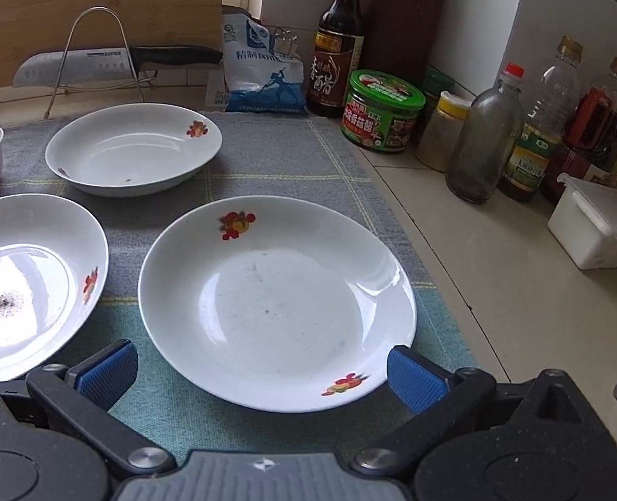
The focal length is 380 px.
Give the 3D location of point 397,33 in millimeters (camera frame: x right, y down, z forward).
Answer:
(133, -300, 472)

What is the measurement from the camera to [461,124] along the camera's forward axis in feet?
1.411

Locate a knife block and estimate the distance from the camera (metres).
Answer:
(402,19), 0.458 metres

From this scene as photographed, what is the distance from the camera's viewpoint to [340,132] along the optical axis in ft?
1.644

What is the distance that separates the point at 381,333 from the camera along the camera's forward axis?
0.244 m

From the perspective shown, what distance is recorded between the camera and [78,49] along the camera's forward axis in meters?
0.391

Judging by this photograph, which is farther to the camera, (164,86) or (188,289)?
(164,86)

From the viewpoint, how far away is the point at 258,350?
231mm

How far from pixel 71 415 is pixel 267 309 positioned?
196 mm

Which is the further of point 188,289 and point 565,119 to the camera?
point 565,119

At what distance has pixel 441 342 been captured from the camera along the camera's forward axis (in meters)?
0.266

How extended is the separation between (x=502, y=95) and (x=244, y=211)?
0.997ft

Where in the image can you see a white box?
(605, 232)

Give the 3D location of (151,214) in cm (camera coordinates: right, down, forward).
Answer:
(-13.3, -3.1, 30.9)

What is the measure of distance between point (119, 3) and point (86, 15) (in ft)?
0.153

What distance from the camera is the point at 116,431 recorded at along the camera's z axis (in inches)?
2.32

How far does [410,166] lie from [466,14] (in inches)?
9.47

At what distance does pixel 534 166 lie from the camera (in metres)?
0.428
